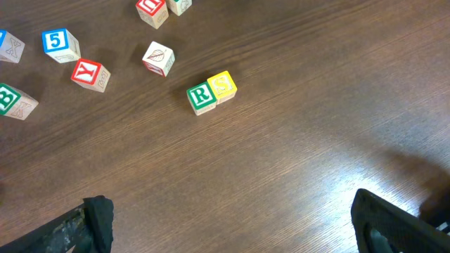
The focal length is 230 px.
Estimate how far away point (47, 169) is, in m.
0.29
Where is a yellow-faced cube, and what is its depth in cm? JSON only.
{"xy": [223, 88], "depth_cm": 29.8}
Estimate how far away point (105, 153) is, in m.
0.30
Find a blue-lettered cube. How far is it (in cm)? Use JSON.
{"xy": [60, 42], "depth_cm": 29.0}
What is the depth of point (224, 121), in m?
0.32
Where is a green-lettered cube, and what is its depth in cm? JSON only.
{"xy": [200, 95], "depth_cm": 29.4}
